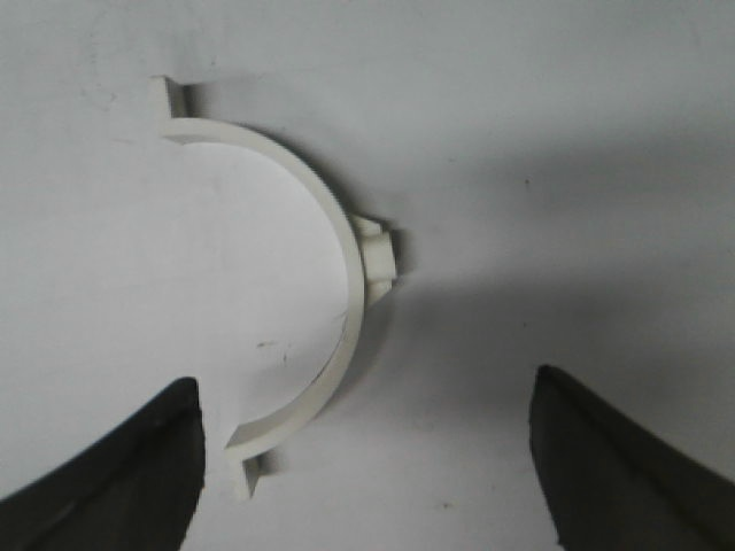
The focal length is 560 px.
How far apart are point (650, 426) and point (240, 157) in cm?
19.5

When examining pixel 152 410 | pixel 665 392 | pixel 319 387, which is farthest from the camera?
pixel 665 392

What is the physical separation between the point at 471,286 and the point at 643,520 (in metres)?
0.15

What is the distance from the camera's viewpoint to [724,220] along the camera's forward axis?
22.5 cm

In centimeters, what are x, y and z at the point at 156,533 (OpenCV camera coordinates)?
(-3.3, 4.3, 9.0)

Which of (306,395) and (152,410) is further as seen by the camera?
(306,395)

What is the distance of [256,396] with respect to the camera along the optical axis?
0.23 metres

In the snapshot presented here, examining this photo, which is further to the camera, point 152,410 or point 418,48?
point 418,48

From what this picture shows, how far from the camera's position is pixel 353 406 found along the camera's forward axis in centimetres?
22.8

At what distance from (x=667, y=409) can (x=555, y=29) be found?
0.514 feet

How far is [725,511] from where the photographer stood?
0.07 m

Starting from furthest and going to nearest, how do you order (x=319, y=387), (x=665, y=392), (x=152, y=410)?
(x=665, y=392)
(x=319, y=387)
(x=152, y=410)

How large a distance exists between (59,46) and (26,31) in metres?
0.01

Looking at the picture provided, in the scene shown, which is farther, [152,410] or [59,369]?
[59,369]

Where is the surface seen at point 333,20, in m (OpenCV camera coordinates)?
(-0.012, -0.093, 0.219)

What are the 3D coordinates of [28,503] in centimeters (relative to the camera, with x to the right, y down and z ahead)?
(-4.3, 3.1, 7.3)

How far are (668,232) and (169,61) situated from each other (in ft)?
0.68

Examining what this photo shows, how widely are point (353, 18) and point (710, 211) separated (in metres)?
0.16

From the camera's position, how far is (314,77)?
0.22m

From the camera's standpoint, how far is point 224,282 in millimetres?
225

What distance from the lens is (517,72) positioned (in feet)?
0.72

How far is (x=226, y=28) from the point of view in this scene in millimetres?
219

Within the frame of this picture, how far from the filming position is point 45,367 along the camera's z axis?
22.6cm
